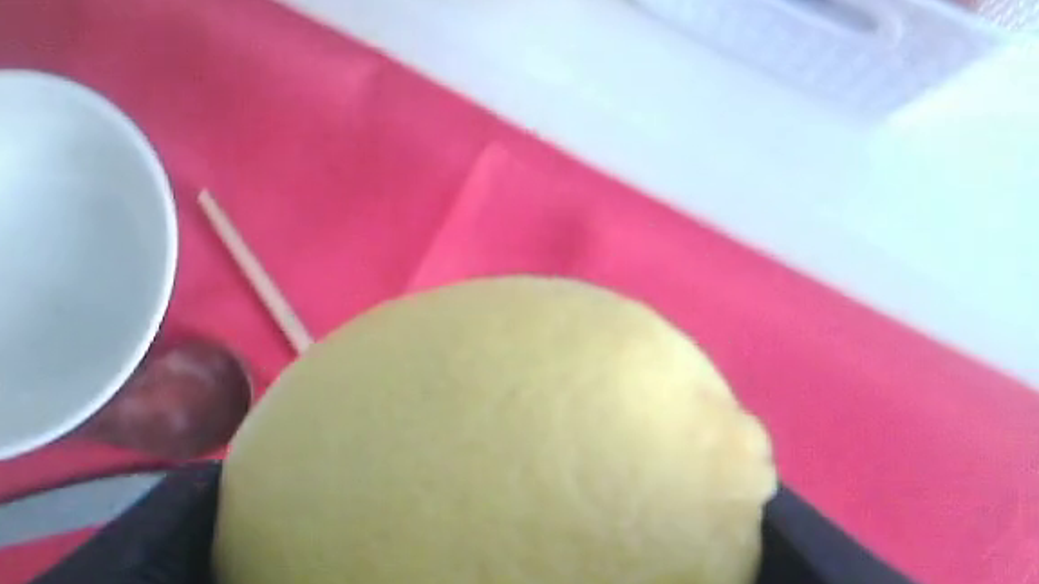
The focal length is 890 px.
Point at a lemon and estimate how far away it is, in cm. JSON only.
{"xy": [497, 494], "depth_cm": 9.0}
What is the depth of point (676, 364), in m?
0.100
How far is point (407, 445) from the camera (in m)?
0.093
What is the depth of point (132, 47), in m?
0.361
